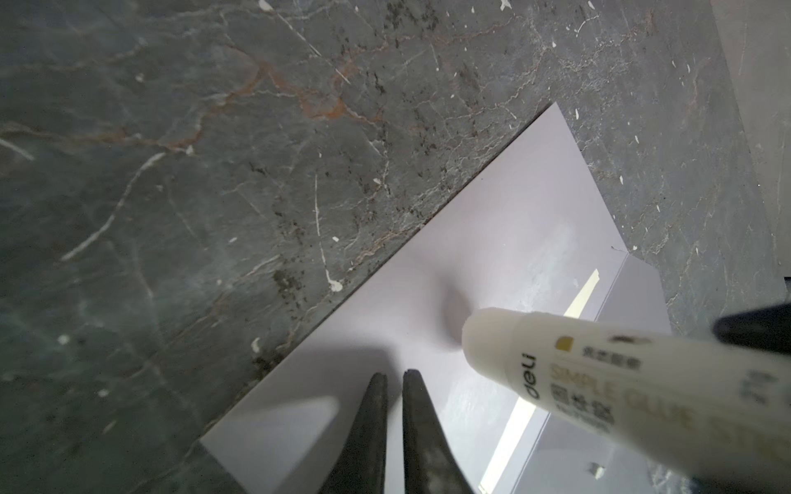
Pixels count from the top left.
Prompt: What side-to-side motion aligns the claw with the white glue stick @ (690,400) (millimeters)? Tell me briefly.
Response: 54 millimeters right.

